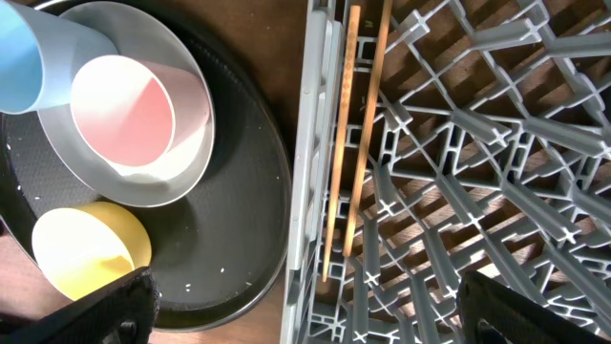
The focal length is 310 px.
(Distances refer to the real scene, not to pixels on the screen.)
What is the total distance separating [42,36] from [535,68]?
339 millimetres

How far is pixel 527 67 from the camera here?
22.0cm

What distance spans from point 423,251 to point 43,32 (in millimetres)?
347

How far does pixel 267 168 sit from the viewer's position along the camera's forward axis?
11.74 inches

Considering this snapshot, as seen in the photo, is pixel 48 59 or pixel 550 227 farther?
pixel 48 59

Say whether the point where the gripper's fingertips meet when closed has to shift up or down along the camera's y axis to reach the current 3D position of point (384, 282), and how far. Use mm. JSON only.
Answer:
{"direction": "down", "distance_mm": 74}

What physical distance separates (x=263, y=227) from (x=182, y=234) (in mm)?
97

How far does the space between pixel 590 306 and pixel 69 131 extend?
515 millimetres

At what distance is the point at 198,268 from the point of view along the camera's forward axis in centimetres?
35.4

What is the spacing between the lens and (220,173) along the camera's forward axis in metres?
0.310

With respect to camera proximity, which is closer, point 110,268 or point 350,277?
point 350,277

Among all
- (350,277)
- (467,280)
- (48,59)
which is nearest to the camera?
(467,280)

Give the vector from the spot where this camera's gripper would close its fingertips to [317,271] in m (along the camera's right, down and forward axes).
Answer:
(0.015, 0.067, 0.219)

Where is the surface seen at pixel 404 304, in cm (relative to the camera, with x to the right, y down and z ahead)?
(10.2, 13.4, 31.1)

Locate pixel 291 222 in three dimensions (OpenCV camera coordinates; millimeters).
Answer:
(-7, 33, 198)

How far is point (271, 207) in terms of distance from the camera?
31.0 centimetres

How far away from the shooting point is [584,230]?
0.817 feet

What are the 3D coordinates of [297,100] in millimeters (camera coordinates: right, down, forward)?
(-5, -62, 274)

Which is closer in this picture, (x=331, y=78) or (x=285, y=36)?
(x=331, y=78)

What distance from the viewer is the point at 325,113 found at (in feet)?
0.697

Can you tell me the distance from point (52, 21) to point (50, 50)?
0.023m

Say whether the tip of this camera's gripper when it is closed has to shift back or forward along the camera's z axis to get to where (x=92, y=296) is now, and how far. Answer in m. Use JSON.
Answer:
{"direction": "back", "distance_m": 0.023}

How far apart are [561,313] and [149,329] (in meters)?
0.336

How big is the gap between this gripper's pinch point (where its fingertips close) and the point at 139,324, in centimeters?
4.7

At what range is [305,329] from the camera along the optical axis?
0.290 m

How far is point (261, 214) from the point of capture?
315mm

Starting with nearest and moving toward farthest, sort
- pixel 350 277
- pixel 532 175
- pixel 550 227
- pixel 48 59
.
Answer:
pixel 550 227 < pixel 48 59 < pixel 532 175 < pixel 350 277
